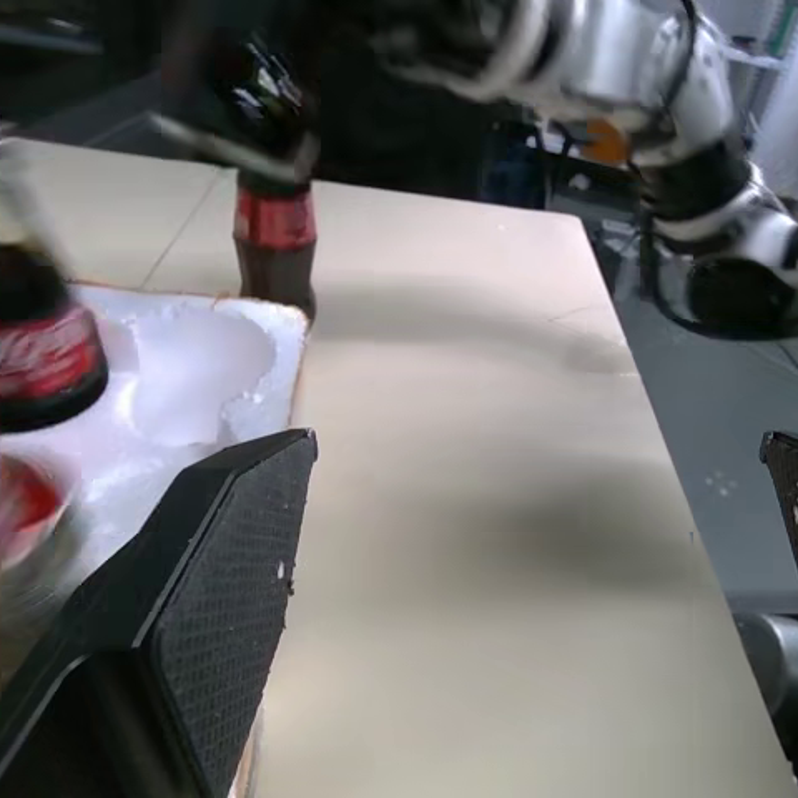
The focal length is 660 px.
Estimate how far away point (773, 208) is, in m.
0.393
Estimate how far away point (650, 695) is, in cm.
30.5
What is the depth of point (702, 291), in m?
0.405
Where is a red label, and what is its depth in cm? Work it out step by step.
Position in the image: (268, 223)
Edge pixels: (236, 217), (314, 221)
Size in pixels = √((314 - 236)² + (221 - 217)²) = 78 px
True size ≈ 4.9 cm
Depth = focal length × true size / size in pixels = 660 × 4.9 / 78 = 41.5 cm
